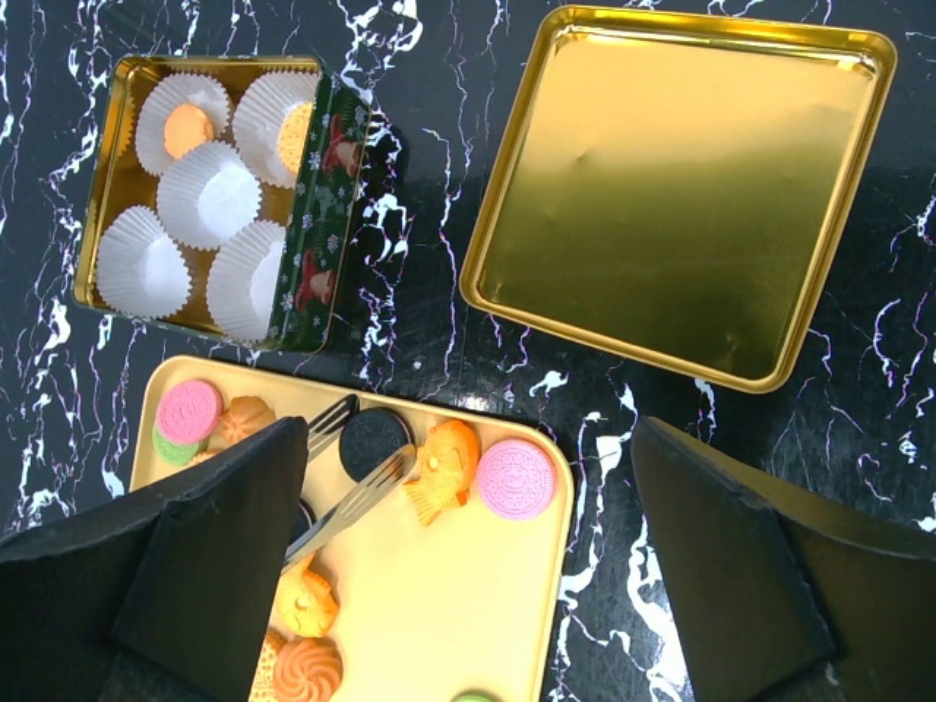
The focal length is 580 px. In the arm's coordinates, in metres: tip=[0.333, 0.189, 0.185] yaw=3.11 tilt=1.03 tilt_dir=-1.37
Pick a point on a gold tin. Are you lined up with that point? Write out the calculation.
Gold tin: pixel (683, 152)
Where the gripper would land if lowered straight down: (586, 425)
Error right in the image ~ 0.057 m
Error up in the image ~ 0.141 m
Image right, in the arm's axes = (cos(yaw), sin(yaw)) = (cos(3.11), sin(3.11)) = (-1.000, 0.032)
Image up, in the arm's axes = (-sin(yaw), cos(yaw)) = (-0.032, -1.000)
Move = error right * image right + error up * image up = 0.057 * (-1.000, 0.032) + 0.141 * (-0.032, -1.000) = (-0.062, -0.139) m
New position = tip + move = (0.333, 0.189) + (-0.062, -0.139) = (0.271, 0.050) m
Distance to move = sqrt((-0.062)**2 + (-0.139)**2) = 0.152 m
Lined up (within 0.02 m)? 0.152 >= 0.02, so no
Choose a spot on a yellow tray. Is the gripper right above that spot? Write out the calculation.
Yellow tray: pixel (446, 603)
Where the gripper would land if lowered straight down: (586, 425)
Error right in the image ~ -0.082 m
Error up in the image ~ -0.101 m
Image right, in the arm's axes = (cos(yaw), sin(yaw)) = (cos(3.11), sin(3.11)) = (-1.000, 0.032)
Image up, in the arm's axes = (-sin(yaw), cos(yaw)) = (-0.032, -1.000)
Move = error right * image right + error up * image up = -0.082 * (-1.000, 0.032) + (-0.101) * (-0.032, -1.000) = (0.085, 0.098) m
New position = tip + move = (0.333, 0.189) + (0.085, 0.098) = (0.418, 0.287) m
Distance to move = sqrt(0.085**2 + 0.098**2) = 0.130 m
Lined up (within 0.02 m)? 0.130 >= 0.02, so no
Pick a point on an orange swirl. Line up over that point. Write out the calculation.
Orange swirl: pixel (307, 673)
Where the gripper would land if lowered straight down: (586, 425)
Error right in the image ~ -0.164 m
Error up in the image ~ -0.145 m
Image right, in the arm's axes = (cos(yaw), sin(yaw)) = (cos(3.11), sin(3.11)) = (-1.000, 0.032)
Image up, in the arm's axes = (-sin(yaw), cos(yaw)) = (-0.032, -1.000)
Move = error right * image right + error up * image up = -0.164 * (-1.000, 0.032) + (-0.145) * (-0.032, -1.000) = (0.169, 0.140) m
New position = tip + move = (0.333, 0.189) + (0.169, 0.140) = (0.502, 0.329) m
Distance to move = sqrt(0.169**2 + 0.140**2) = 0.219 m
Lined up to begin with (within 0.02 m)? 0.219 >= 0.02, so no
